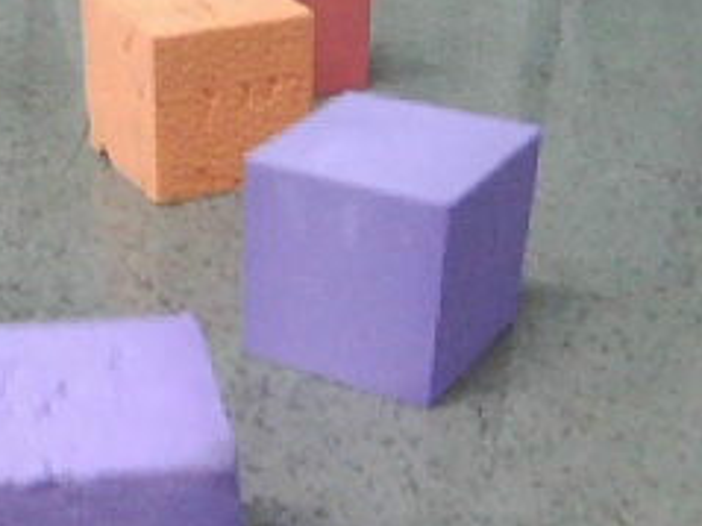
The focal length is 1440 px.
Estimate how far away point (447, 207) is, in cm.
35.3
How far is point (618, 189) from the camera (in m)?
0.506
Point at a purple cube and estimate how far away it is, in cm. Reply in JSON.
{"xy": [386, 207], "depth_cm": 36.2}
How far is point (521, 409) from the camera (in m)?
0.386
